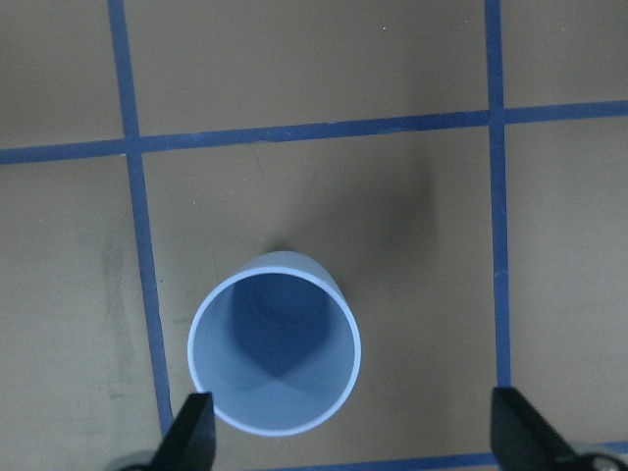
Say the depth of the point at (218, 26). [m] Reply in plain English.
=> 0.280 metres.
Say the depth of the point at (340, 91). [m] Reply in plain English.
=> 0.286 metres.
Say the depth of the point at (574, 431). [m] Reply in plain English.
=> 0.318 metres.
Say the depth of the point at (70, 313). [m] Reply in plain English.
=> 0.305 metres.
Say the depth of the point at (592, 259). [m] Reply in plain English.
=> 0.301 metres.
